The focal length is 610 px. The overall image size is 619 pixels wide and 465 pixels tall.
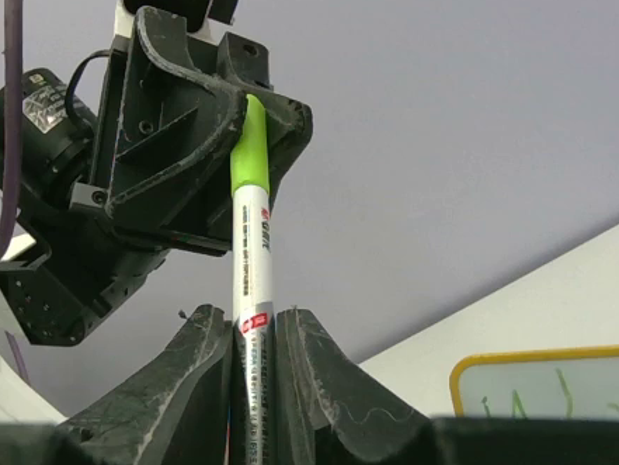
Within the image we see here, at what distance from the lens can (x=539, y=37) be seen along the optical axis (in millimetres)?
792

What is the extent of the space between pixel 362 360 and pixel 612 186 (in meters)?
0.42

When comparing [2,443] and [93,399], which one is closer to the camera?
[2,443]

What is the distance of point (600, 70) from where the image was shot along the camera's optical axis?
2.693ft

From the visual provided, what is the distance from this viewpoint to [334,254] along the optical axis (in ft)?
2.66

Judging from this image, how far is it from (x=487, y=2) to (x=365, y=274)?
0.37 metres

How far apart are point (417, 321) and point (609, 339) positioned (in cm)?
25.5

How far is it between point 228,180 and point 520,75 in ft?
2.22

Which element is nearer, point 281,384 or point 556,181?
point 281,384

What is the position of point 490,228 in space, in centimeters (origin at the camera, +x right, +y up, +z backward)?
(24.5, 0.5, -84.8)

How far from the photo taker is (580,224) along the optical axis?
2.870 ft

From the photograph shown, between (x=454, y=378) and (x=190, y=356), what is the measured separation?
33.0cm

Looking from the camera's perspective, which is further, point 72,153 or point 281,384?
point 72,153

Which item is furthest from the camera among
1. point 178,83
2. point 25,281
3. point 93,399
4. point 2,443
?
point 93,399

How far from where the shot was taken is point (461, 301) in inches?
34.19

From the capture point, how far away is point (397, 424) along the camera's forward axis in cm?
7.5

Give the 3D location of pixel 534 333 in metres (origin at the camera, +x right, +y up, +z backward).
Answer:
(0.265, -0.120, -0.737)

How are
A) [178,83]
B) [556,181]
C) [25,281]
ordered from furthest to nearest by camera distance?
[556,181]
[25,281]
[178,83]

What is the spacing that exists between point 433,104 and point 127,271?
55.5cm

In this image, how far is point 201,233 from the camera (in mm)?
240

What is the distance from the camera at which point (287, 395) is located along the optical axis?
10.4cm

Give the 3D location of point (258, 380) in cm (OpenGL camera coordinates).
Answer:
(-1.0, -2.9, -11.9)

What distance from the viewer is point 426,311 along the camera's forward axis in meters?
0.86
